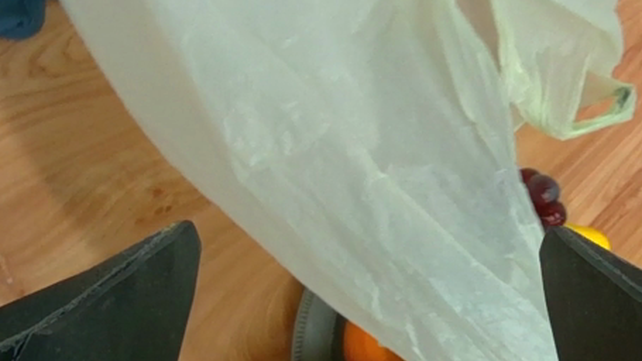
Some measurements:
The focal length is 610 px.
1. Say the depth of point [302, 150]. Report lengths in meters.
0.222 meters, roughly.
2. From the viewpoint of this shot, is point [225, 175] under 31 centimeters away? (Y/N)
Y.
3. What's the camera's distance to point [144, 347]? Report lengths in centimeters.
Around 11.9 centimeters.
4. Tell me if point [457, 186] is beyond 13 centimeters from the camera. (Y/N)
Y.
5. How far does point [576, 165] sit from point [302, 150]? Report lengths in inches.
Approximately 14.0 inches.
